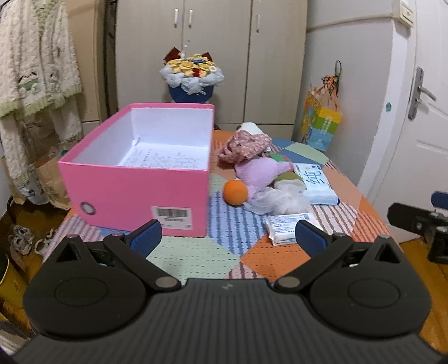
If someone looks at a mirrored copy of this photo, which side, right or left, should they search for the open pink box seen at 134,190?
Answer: right
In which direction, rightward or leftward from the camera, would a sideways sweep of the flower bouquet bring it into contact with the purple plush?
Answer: rightward
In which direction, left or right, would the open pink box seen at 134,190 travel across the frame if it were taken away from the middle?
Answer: left
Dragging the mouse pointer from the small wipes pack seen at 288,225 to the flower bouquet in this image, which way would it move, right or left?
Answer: left
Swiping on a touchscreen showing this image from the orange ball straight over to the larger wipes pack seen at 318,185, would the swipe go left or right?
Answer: right
